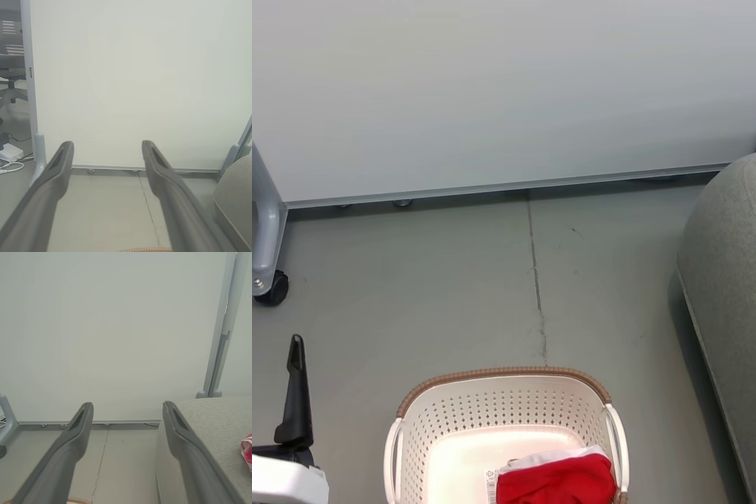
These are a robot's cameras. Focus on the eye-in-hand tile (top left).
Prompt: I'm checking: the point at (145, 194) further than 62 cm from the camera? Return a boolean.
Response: True

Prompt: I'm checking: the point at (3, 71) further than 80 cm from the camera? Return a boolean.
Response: True

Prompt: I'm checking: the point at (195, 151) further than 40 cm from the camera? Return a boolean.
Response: True

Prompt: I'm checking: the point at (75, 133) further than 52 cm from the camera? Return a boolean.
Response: True

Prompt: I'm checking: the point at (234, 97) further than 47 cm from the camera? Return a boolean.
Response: True

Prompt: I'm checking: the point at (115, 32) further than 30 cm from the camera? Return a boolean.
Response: True

